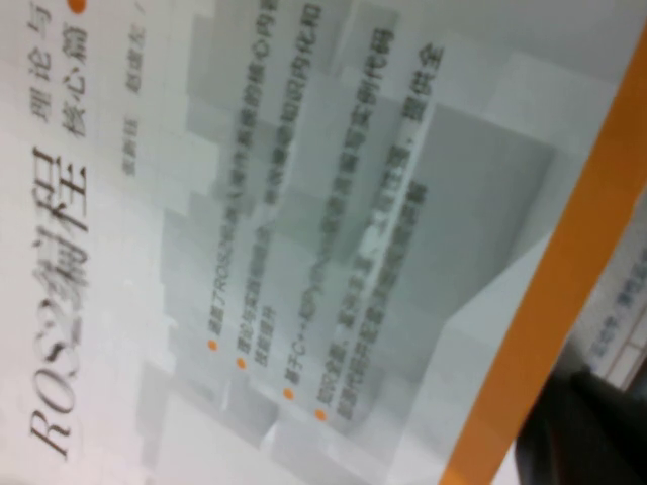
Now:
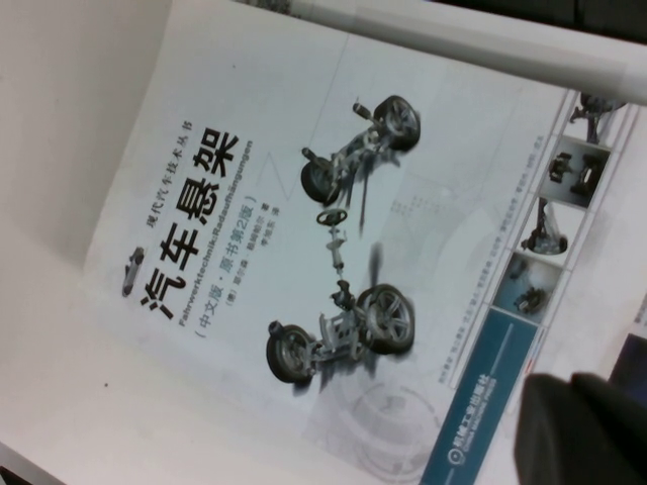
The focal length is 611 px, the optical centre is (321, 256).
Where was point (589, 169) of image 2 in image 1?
out of view
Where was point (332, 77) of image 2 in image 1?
out of view
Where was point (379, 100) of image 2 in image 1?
out of view
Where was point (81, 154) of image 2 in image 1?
out of view
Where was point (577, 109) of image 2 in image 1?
out of view
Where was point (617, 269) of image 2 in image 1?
out of view
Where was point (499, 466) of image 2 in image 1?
out of view
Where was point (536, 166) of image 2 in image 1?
out of view
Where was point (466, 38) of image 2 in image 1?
out of view
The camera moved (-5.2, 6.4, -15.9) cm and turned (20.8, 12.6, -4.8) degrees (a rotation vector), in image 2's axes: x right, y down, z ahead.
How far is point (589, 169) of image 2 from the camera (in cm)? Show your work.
Match in image 1: out of view, so can't triangulate
Estimated depth ≈ 25.7 cm
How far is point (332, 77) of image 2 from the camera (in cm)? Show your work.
Match in image 1: out of view, so can't triangulate
Estimated depth ≈ 30.1 cm
